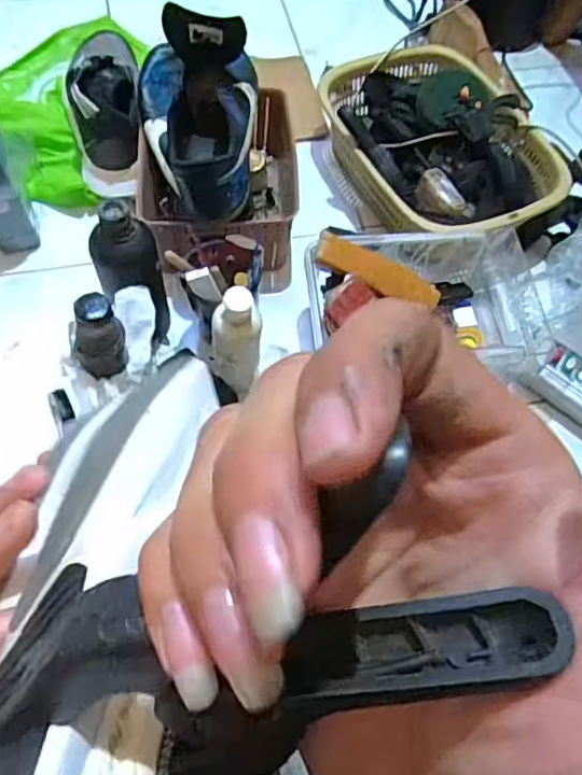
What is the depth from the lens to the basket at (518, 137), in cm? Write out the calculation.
Edges: (333, 153), (560, 154)
Actual span across the line of sight: about 31.1 cm
Span in the image = sqrt((560 - 333)^2 + (154 - 153)^2) = 227 px
Focal length: about 610 px
Distance = focal length * actual span / span in the image = 610 * 31.1 / 227 = 83.6 cm
